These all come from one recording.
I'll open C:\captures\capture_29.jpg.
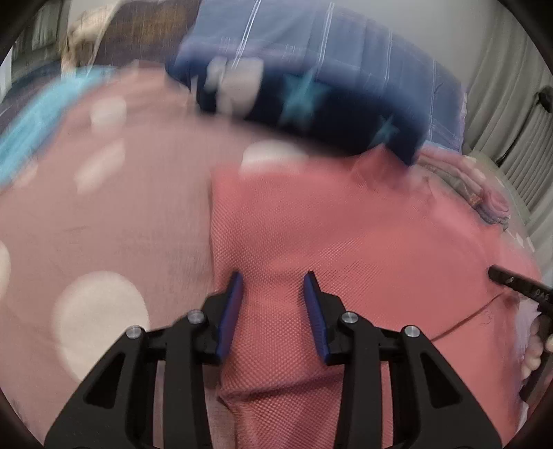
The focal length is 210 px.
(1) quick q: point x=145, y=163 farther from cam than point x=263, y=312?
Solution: Yes.
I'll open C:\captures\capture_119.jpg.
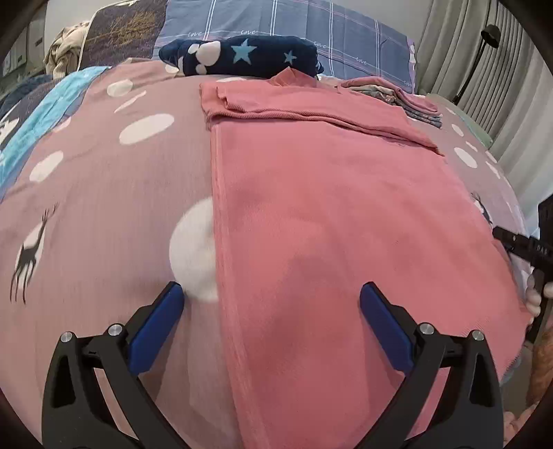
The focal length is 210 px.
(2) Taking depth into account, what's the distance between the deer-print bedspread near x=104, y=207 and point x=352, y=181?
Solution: 20.3 cm.
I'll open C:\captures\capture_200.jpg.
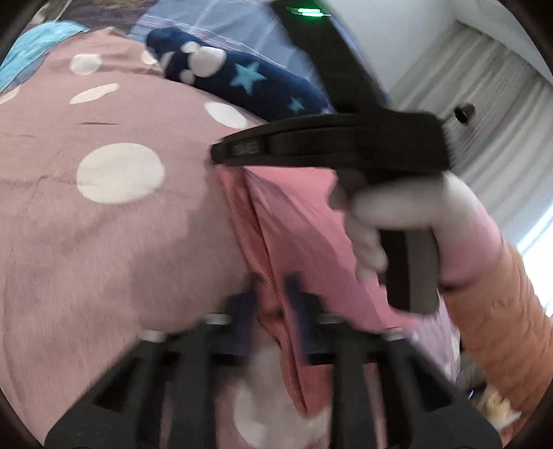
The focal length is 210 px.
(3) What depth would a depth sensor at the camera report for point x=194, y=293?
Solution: 10.2 cm.
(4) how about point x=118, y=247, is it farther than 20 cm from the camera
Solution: No.
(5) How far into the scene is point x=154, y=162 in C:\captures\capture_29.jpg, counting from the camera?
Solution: 15.5 cm.
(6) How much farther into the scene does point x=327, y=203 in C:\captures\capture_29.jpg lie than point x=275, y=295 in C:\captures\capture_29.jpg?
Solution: 5.3 cm.
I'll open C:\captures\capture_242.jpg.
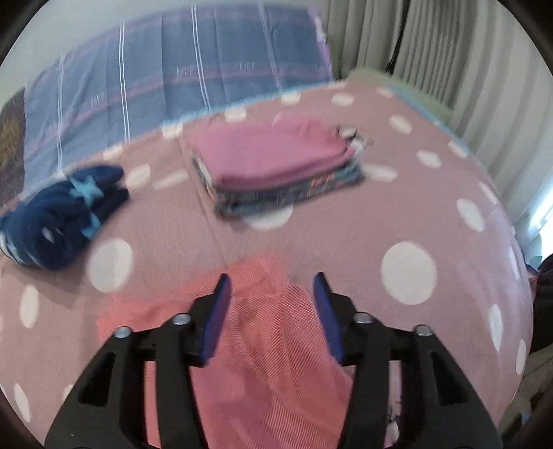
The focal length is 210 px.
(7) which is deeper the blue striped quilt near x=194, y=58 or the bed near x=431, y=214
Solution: The blue striped quilt.
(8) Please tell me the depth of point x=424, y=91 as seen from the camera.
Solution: 64.8 cm.
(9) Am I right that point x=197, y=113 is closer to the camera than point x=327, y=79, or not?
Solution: Yes.
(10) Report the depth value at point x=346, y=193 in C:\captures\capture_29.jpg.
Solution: 17.1 cm.
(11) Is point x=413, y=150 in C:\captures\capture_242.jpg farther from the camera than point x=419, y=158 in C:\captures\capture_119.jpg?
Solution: Yes.
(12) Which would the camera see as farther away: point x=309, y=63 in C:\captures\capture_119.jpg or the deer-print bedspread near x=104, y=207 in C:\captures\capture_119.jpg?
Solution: Point x=309, y=63 in C:\captures\capture_119.jpg.
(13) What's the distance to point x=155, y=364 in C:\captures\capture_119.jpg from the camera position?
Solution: 7.5 cm.
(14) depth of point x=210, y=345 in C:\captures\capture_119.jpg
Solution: 8.7 cm.
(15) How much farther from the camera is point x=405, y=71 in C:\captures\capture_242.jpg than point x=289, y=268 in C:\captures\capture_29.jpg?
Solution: 56.9 cm.
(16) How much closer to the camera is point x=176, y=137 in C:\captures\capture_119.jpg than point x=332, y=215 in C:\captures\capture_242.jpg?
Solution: 6.0 cm.
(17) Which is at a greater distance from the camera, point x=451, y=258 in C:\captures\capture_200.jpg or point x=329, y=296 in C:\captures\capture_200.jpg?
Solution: Point x=329, y=296 in C:\captures\capture_200.jpg.
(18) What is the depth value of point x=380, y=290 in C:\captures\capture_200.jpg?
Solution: 19.7 cm.
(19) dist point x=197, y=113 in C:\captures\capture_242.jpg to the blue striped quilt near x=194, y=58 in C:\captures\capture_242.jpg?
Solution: 26.0 cm.
